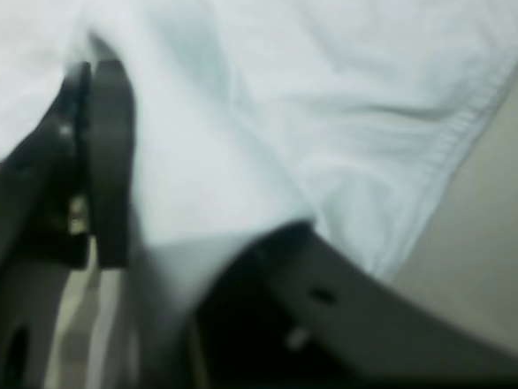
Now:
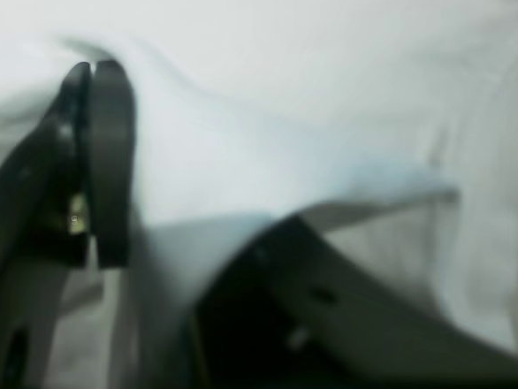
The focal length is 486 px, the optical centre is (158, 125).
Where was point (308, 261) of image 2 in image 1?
on the gripper
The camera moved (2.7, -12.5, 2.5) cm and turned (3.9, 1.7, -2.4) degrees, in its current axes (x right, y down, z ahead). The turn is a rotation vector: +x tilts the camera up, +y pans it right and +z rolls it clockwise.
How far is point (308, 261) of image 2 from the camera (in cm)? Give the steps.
Same point in image 1: it moves with the camera, so can't triangulate
Depth by eye ≈ 7.2 cm
